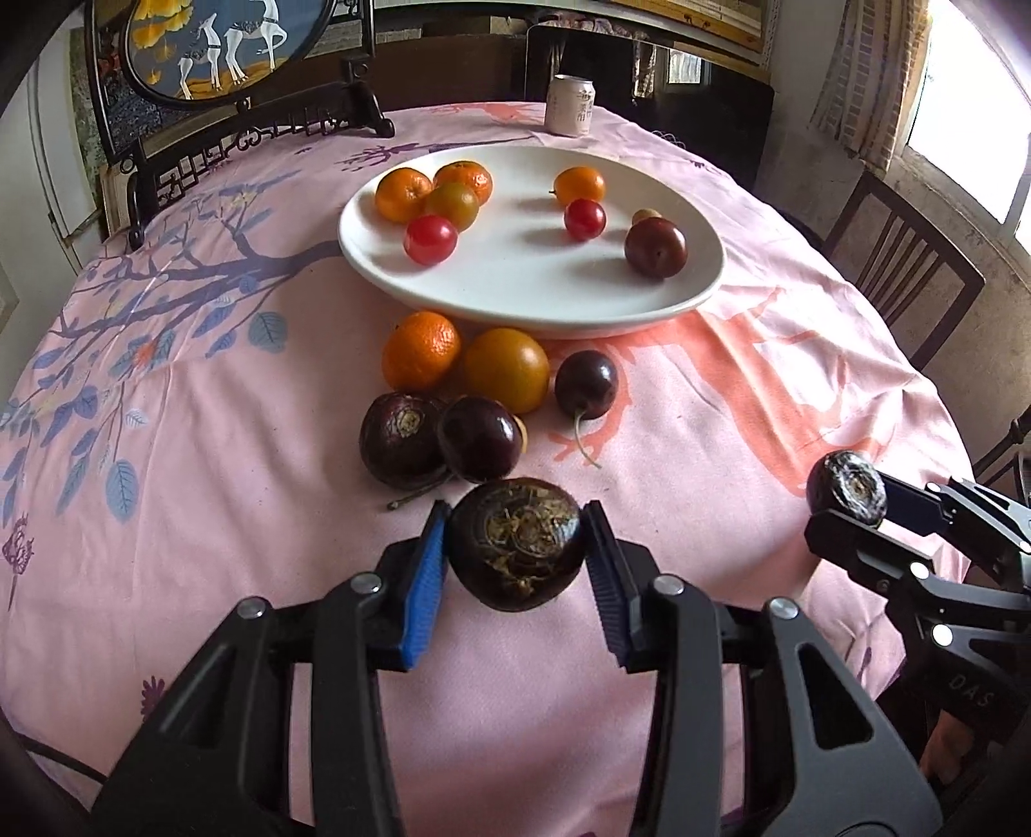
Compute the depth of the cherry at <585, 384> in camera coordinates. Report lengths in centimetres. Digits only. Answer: 15.6
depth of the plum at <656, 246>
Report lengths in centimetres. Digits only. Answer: 21.2
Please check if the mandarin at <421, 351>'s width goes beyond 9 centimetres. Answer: No.
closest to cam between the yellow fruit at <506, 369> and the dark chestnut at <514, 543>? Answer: dark chestnut
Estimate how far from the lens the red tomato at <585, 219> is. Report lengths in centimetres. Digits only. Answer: 24.0
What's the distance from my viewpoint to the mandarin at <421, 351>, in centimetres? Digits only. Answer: 15.4
